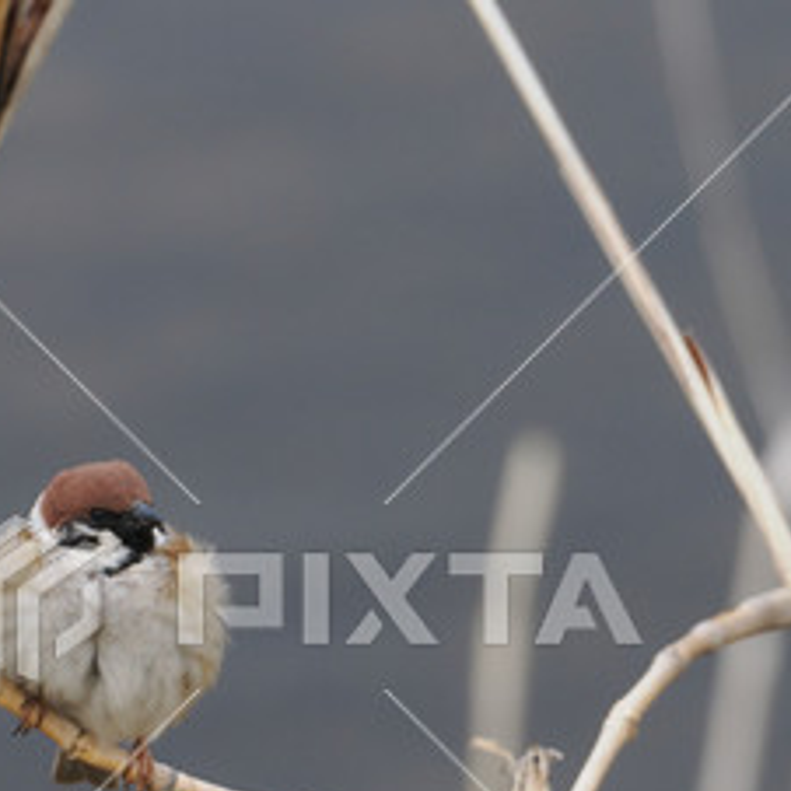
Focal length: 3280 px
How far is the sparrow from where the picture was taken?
Approx. 92.9 cm

